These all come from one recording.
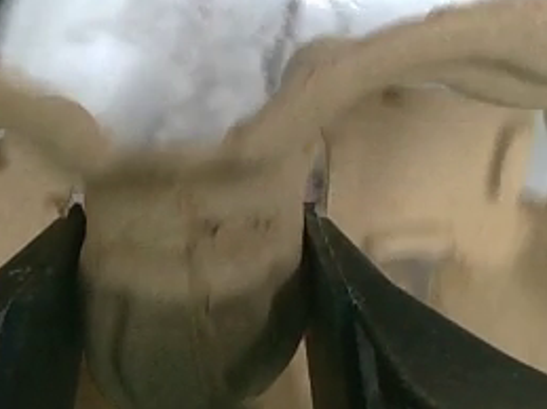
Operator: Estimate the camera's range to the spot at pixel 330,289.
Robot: The spot at pixel 330,289 sits about 114 mm away.
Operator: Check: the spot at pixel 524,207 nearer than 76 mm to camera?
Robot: No
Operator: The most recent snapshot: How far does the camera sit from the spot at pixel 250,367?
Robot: Maybe 130 mm.
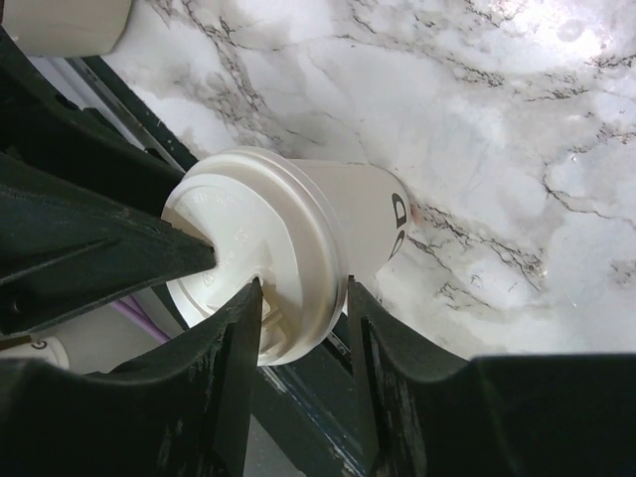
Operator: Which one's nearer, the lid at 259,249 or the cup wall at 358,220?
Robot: The closer one is the lid.
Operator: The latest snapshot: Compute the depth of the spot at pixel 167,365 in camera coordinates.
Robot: It's roughly 75 mm from the lens.
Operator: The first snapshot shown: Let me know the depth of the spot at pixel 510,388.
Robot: Approximately 77 mm.
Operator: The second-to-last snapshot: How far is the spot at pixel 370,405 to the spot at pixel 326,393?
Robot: About 35 mm, straight-line.
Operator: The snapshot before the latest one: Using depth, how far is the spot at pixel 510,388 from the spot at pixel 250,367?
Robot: 59 mm
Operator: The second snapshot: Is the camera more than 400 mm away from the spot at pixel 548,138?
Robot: No
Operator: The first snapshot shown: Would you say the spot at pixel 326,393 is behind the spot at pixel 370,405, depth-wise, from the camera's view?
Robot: Yes
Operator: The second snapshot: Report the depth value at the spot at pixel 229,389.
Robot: 95 mm or so.
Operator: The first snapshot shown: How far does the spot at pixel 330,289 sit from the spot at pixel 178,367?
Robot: It's about 29 mm.
